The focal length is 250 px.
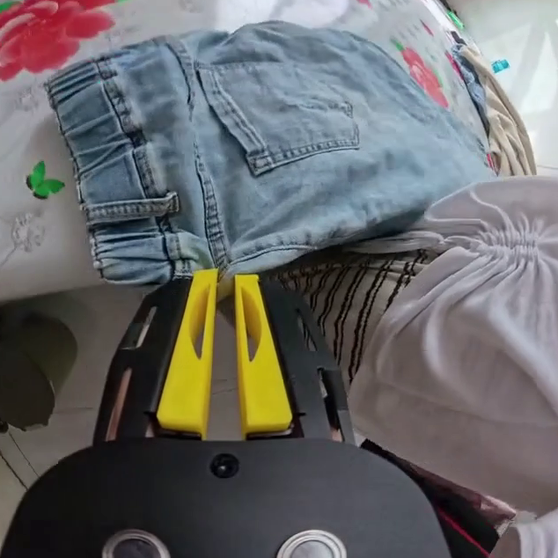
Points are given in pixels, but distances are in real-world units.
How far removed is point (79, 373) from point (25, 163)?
1119 millimetres

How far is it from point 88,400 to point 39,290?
111.1 centimetres

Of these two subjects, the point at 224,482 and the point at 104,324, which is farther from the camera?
the point at 104,324

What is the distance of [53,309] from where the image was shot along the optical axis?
2.542 feet

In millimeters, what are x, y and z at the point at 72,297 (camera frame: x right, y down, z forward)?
(-881, 88, 819)

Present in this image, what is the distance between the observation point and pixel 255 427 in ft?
0.205

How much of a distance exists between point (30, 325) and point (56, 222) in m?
0.984

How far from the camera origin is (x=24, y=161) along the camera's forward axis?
5.16 inches

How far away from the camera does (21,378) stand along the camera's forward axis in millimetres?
412

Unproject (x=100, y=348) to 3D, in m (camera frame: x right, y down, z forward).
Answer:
(-0.778, 0.319, 0.884)

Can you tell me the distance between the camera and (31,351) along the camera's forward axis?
494 mm

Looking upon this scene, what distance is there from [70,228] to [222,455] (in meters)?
0.222

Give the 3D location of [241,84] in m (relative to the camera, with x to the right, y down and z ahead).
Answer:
(-0.026, -0.180, 0.185)

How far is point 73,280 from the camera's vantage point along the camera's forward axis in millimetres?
184

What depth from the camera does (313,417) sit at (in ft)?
0.217

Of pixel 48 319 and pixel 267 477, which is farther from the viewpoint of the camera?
pixel 48 319

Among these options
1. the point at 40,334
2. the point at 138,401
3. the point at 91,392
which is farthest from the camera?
the point at 91,392

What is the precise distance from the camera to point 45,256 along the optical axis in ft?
0.509

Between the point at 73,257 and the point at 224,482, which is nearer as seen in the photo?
the point at 224,482

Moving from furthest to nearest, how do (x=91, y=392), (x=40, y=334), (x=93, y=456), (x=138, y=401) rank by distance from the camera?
(x=91, y=392)
(x=40, y=334)
(x=138, y=401)
(x=93, y=456)

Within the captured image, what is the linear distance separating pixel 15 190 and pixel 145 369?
0.233 m

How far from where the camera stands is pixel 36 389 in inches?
17.62

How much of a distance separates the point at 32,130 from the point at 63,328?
3.300 ft
